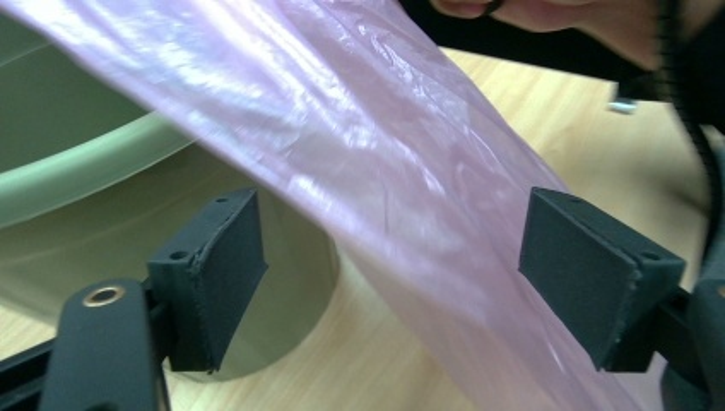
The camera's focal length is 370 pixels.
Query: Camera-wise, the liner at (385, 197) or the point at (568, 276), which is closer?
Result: That's the point at (568, 276).
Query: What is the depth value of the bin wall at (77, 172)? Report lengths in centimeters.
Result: Estimated at 9.8 centimeters.
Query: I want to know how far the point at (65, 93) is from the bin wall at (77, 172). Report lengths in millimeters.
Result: About 197 millimeters, straight-line.
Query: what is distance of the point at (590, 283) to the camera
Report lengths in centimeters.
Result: It's about 7.6 centimeters away.
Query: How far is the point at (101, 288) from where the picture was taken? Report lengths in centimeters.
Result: 6.6 centimeters.
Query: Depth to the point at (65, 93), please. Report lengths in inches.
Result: 9.5 inches.
